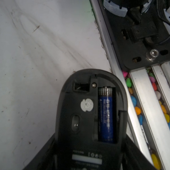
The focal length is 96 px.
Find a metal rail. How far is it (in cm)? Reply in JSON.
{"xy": [146, 102], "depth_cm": 11.1}
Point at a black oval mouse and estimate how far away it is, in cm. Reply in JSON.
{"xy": [86, 106], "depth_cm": 7.0}
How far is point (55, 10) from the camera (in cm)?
14.2
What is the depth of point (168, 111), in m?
0.112
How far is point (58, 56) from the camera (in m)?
0.124
